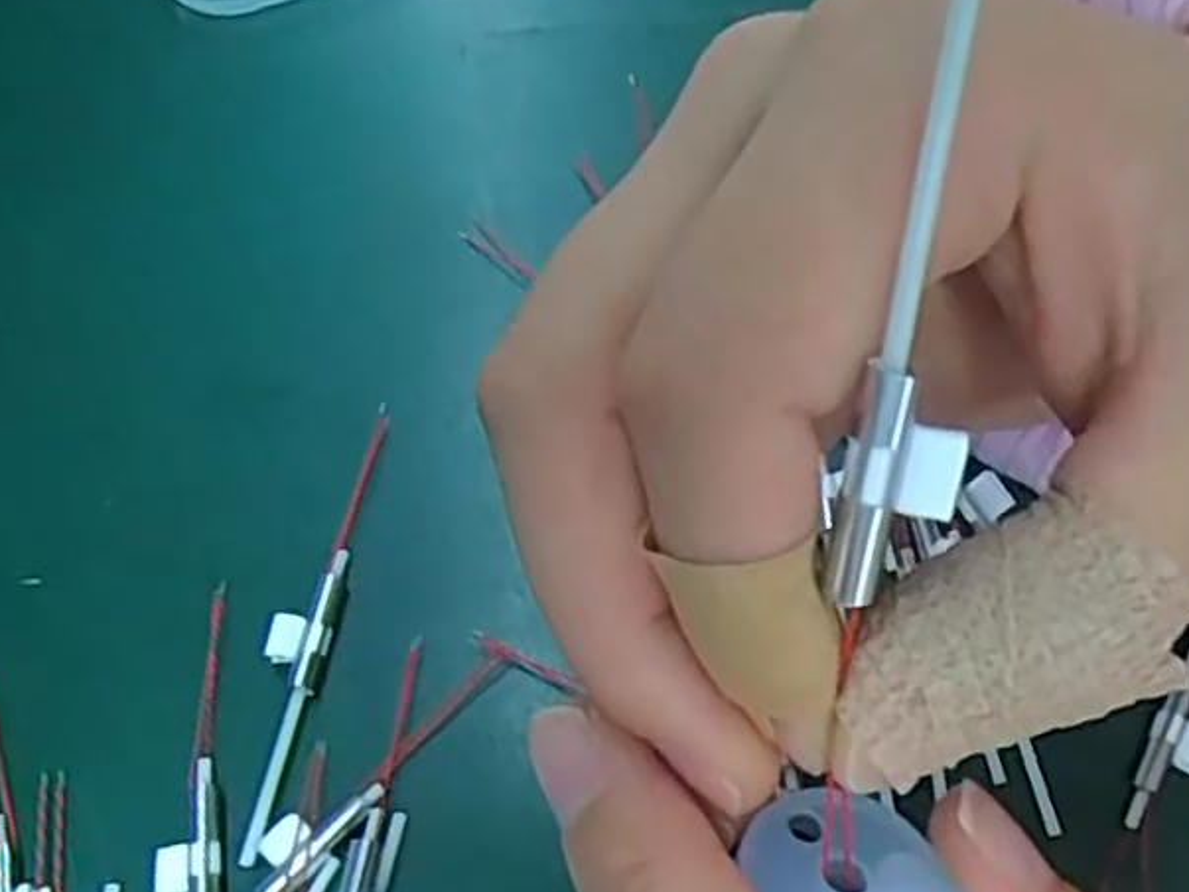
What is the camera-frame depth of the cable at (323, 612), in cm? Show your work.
Edges: (378, 413), (247, 869)
Real size across the view ≈ 9.0 cm
Size in the image = √((378 − 247)² + (869 − 413)²) = 474 px
Focal length ≈ 1200 px
Depth = focal length × real size ÷ size in the image = 1200 × 9.0 ÷ 474 = 22.8 cm
